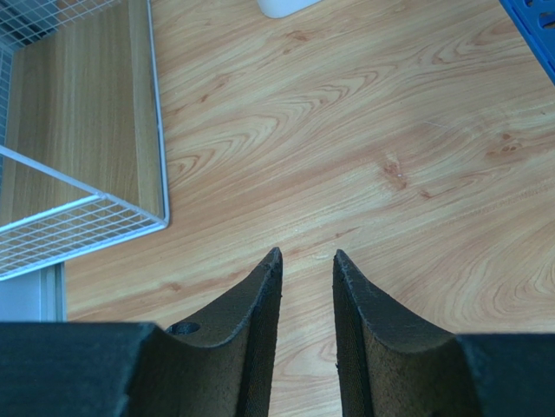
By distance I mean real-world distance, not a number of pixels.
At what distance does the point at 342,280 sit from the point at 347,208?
198 millimetres

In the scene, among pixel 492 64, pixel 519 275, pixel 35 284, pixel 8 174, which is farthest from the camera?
pixel 8 174

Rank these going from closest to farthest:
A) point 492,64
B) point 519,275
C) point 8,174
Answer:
1. point 519,275
2. point 492,64
3. point 8,174

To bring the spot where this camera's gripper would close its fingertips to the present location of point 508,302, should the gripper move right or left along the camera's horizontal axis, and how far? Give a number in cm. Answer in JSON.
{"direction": "right", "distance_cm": 14.7}

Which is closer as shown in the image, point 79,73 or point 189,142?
point 189,142

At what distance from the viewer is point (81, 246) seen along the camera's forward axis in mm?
370

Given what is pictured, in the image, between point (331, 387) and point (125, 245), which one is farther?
point (125, 245)

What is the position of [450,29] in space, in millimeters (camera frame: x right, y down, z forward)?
(156, -161, 326)

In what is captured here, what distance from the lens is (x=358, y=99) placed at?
333mm

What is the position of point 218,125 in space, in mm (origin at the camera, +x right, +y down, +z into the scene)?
(-57, -81, 375)

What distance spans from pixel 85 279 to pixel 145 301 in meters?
0.072

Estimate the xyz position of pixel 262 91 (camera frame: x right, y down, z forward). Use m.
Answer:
(-0.014, -0.115, 0.371)

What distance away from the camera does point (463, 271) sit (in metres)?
0.259

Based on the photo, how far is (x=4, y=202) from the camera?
41.9cm

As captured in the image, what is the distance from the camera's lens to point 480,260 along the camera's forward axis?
257 mm

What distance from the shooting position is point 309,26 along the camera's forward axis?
379 mm

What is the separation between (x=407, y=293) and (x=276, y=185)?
142mm

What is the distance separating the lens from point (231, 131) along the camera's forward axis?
367mm

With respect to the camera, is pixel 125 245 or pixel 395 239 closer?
pixel 395 239

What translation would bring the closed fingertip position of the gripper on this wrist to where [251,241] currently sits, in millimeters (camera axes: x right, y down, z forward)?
(-33, 9, 173)

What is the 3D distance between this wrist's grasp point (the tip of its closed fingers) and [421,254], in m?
0.157

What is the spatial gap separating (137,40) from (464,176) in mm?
379

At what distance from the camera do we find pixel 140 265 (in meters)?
0.351

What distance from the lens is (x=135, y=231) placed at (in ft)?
1.171

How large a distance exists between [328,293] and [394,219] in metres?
0.077

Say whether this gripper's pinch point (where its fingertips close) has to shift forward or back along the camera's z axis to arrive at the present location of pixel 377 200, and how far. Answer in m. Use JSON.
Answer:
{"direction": "forward", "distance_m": 0.148}

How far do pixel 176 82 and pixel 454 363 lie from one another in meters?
0.425
